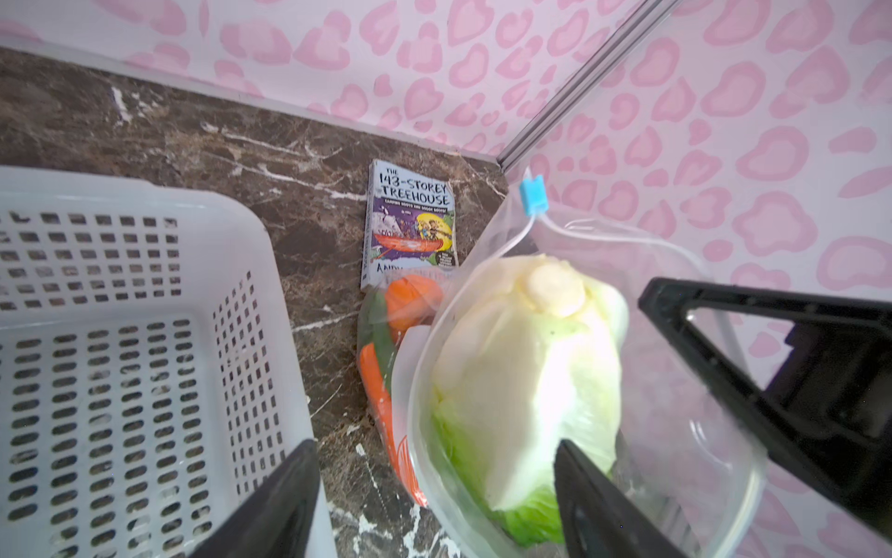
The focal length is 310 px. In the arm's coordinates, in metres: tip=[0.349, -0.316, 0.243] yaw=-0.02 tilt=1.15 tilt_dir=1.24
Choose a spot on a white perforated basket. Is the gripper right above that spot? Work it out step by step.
White perforated basket: pixel (153, 401)
Going straight down, the gripper lands at: (270, 487)
Gap right in the picture ≈ -0.092 m
Gap up in the picture ≈ 0.049 m
Picture right, in the arm's axes = (cos(yaw), sin(yaw)) = (cos(-0.02), sin(-0.02)) = (1.000, -0.020)
Picture up, in the arm's axes = (-sin(yaw), cos(yaw)) = (0.020, 1.000)
Move = gap right × picture right + gap up × picture up = -0.092 × (1.000, -0.020) + 0.049 × (0.020, 1.000) = (-0.091, 0.051) m
Goal = tip + move = (0.349, -0.316) + (-0.091, 0.051) = (0.258, -0.265) m
Length of the move = √((-0.091)² + 0.051²) = 0.104 m
Lined up (within 0.02 m)? 0.104 ≥ 0.02, so no
